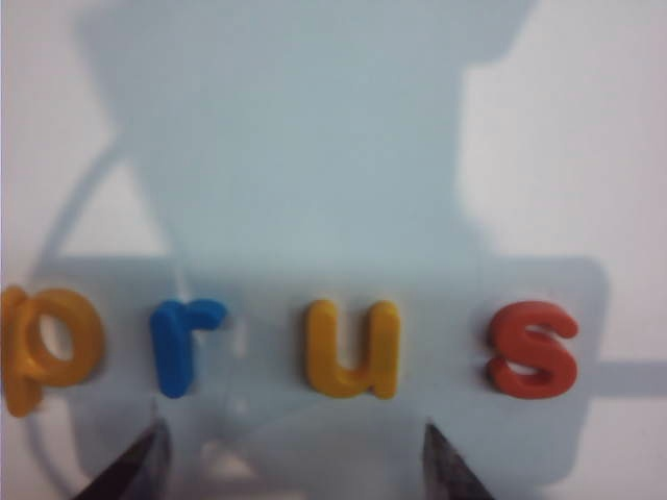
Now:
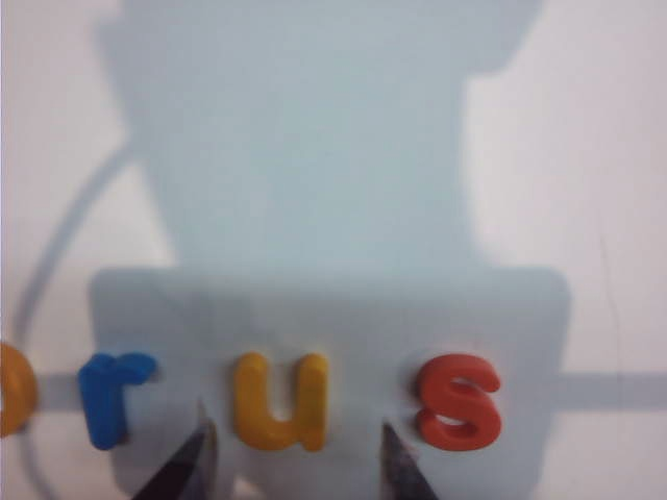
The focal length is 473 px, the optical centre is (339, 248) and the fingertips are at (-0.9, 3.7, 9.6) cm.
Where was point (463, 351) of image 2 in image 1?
[537, 298]
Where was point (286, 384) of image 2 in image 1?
[357, 331]
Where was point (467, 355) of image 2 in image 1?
[542, 302]
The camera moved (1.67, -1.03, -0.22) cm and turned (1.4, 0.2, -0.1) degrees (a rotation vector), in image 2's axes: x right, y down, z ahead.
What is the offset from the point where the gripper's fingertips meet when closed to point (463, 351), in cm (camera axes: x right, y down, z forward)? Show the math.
In image 1: (537, 298)
Lens distortion: small
With the camera's turn undone = (537, 298) rotated by (-1.4, -0.2, 0.1) degrees = (536, 310)
Shift in x = 536 − 463 = 73 px
Pixels from centre = 536 − 339 = 197 px
Depth = (focal length × move right − pixels from centre × move ahead) ÷ shift = (473 × 1.67 − 197 × (-0.22)) ÷ 73 = (789.91 − (-43.34)) ÷ 73 = 833.25 ÷ 73 = 11.4 cm
Right of the camera = (x − centre x) × depth ÷ focal length = (463 − 339) × 11.4 ÷ 473 = 3.0 cm
Down from the camera = (y − centre y) × depth ÷ focal length = (351 − 248) × 11.4 ÷ 473 = 2.5 cm
From the fingertips = (right, down, depth) − fingertips = (3.0, 2.5, 11.4) − (-0.9, 3.7, 9.6) = (3.9, -1.2, 1.8) cm
Would the fingertips close on that exact spot? no
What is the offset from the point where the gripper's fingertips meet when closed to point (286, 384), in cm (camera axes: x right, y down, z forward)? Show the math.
In image 1: (357, 331)
Lens distortion: small
With the camera's turn undone = (357, 331) rotated by (-1.4, -0.2, 0.1) degrees = (355, 343)
Shift in x = 355 − 286 = 69 px
Pixels from centre = 355 − 339 = 16 px
Depth = (focal length × move right − pixels from centre × move ahead) ÷ shift = (473 × 1.67 − 16 × (-0.22)) ÷ 69 = (789.91 − (-3.52)) ÷ 69 = 793.43 ÷ 69 = 11.5 cm
Right of the camera = (x − centre x) × depth ÷ focal length = (286 − 339) × 11.5 ÷ 473 = -1.3 cm
Down from the camera = (y − centre y) × depth ÷ focal length = (384 − 248) × 11.5 ÷ 473 = 3.3 cm
From the fingertips = (right, down, depth) − fingertips = (-1.3, 3.3, 11.5) − (-0.9, 3.7, 9.6) = (-0.4, -0.4, 1.9) cm
Would the fingertips close on that exact spot? no
